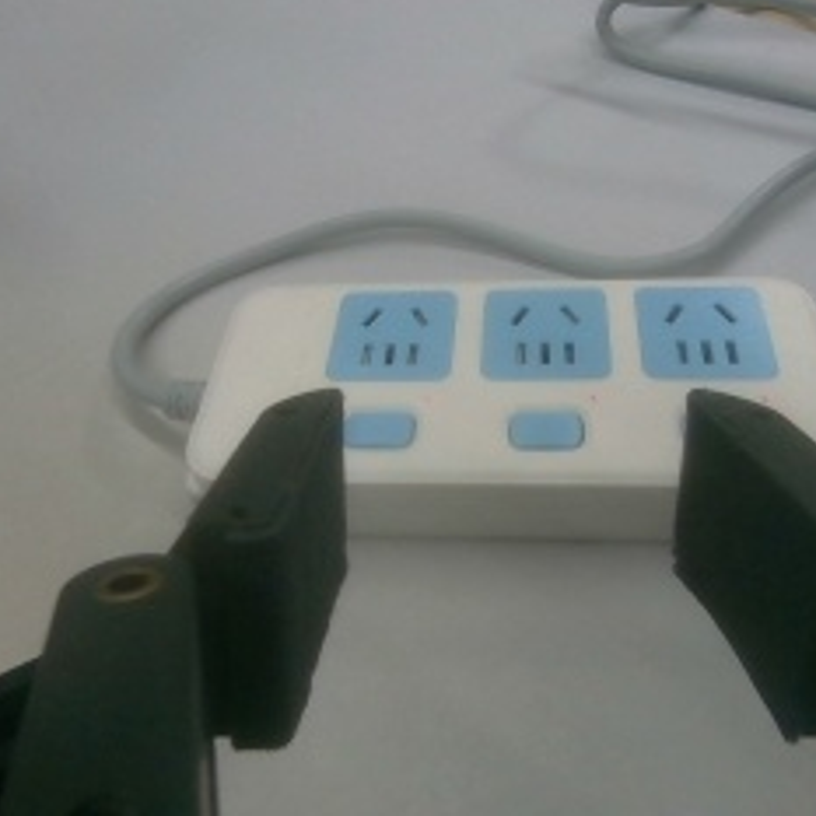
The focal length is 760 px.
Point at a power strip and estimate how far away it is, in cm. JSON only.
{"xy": [513, 383], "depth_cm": 19.9}
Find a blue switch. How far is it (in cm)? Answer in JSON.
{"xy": [544, 429], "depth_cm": 18.9}
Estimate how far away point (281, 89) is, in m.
0.366
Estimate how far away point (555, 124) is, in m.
0.326
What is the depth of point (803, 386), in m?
0.190
